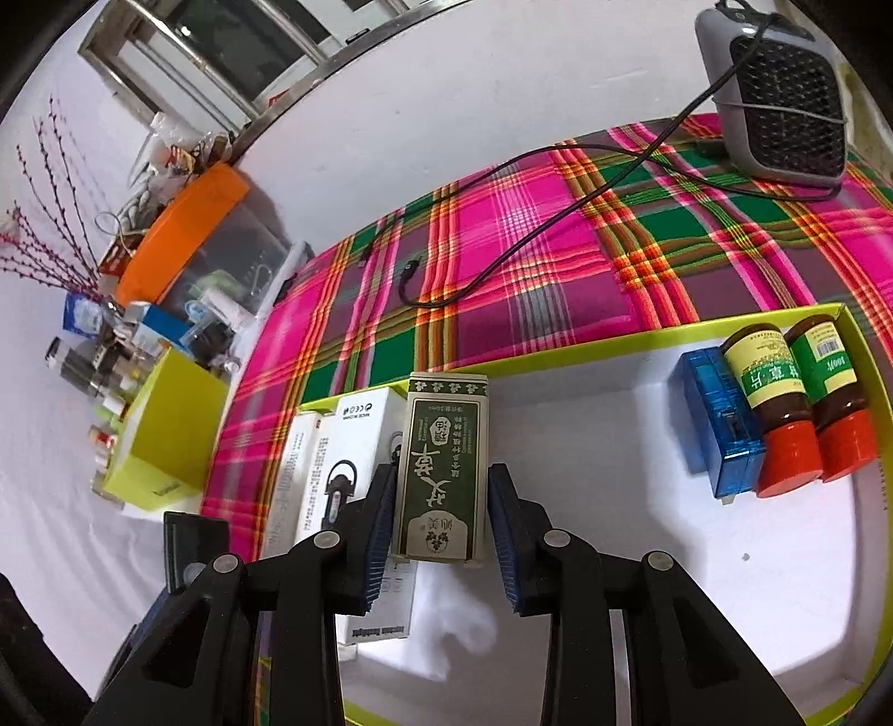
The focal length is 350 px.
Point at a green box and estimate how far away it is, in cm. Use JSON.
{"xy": [443, 463], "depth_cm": 11.7}
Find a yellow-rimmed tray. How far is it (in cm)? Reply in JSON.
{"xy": [614, 344], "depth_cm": 11.3}
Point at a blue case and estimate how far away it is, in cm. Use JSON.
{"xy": [716, 423], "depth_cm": 7.9}
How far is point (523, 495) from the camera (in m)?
0.133
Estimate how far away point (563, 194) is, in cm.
22.5
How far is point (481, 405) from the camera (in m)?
0.129
